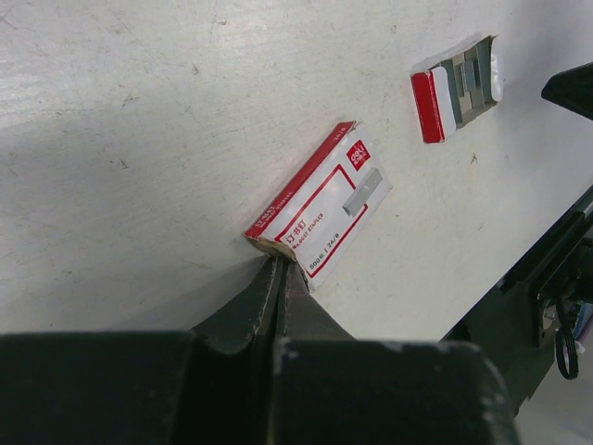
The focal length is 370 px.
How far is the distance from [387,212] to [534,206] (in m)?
0.189

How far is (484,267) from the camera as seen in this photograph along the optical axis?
26.5 cm

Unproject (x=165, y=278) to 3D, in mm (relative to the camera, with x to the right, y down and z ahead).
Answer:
(-44, 18, 125)

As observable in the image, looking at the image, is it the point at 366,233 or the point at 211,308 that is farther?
the point at 366,233

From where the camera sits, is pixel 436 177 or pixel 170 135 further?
pixel 436 177

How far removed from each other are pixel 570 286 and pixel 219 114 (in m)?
0.379

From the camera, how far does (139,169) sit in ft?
0.377

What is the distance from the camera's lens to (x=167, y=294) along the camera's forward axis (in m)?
0.126

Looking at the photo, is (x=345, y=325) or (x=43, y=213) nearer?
(x=43, y=213)

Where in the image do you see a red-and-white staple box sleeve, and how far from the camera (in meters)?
(320, 212), 0.147 meters

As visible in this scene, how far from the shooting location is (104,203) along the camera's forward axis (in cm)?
11.0

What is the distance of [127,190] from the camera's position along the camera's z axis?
0.114 m

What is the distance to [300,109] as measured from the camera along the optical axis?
0.148 metres

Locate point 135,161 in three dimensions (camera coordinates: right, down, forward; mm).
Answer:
(-50, -20, 114)

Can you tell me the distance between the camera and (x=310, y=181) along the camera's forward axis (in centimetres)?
14.3

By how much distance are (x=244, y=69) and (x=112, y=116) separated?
49mm

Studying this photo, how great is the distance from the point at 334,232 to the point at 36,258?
104mm

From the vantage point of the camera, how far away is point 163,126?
4.62 inches
